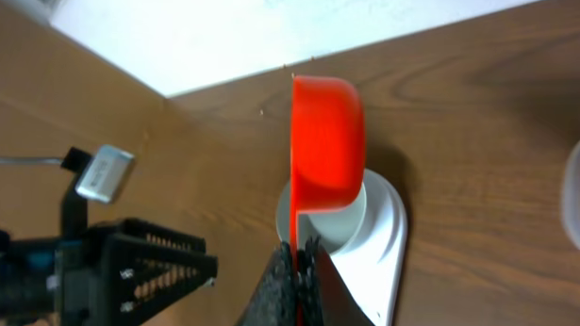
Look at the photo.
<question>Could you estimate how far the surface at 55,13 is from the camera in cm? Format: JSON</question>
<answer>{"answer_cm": 74.1}</answer>
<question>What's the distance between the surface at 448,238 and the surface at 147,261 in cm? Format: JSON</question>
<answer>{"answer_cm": 29.3}</answer>
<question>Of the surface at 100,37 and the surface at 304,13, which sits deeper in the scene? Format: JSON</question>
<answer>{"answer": "surface at 100,37"}</answer>
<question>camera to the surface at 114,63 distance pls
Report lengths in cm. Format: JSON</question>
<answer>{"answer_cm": 89.2}</answer>
